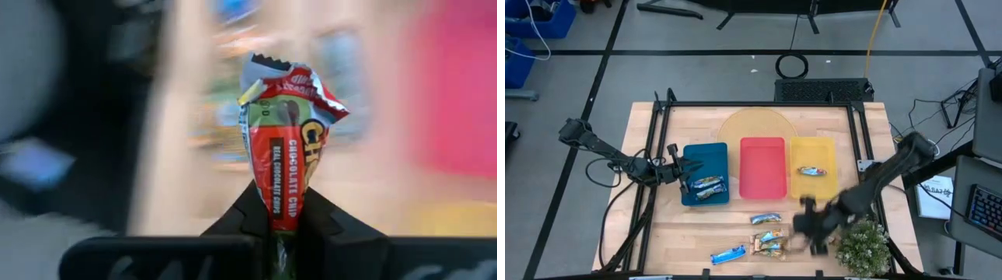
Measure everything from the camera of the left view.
* **camera-to-red-orange granola bar seen at x=287, y=133 distance (mm):** 69
* **lens-to-pixel x=276, y=98 distance (mm):** 72
* **depth to pixel x=358, y=134 (mm):** 258
